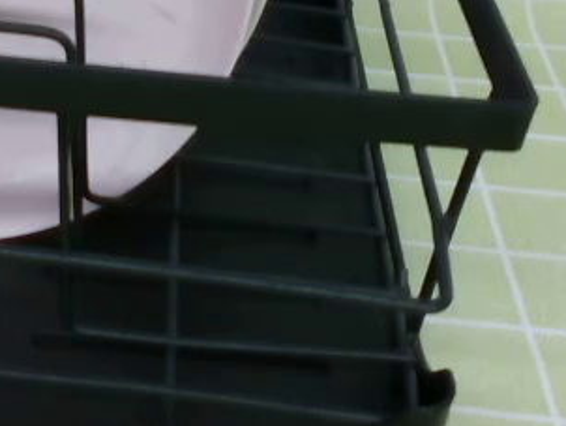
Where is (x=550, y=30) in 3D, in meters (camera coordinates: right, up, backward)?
(0.131, 0.090, -0.579)

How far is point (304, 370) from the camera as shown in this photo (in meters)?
0.352

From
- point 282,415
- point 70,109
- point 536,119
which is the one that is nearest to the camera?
point 70,109

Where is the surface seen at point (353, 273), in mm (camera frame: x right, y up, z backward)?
(24, -21, -392)

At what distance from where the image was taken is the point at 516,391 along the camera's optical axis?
38.5 cm

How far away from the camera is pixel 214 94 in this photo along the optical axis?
0.246 m

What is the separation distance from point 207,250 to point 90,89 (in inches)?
5.74

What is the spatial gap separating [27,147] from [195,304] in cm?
7.6

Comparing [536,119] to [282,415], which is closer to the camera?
[282,415]

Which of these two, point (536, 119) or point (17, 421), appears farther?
point (536, 119)

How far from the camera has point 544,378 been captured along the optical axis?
15.47 inches

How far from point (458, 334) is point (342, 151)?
0.284ft

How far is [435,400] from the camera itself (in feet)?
1.133

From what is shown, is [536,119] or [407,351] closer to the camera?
[407,351]

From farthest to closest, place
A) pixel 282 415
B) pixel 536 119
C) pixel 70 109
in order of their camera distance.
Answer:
pixel 536 119 → pixel 282 415 → pixel 70 109

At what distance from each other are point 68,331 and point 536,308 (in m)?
0.175

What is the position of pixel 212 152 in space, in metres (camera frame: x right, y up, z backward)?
(-0.026, 0.023, -0.425)

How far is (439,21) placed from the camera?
0.577 meters

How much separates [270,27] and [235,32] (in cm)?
15.4

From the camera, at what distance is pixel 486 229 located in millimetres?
450

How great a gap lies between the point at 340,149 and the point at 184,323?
0.389 ft

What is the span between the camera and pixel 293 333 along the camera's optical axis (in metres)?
0.363

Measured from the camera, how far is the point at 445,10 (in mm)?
587
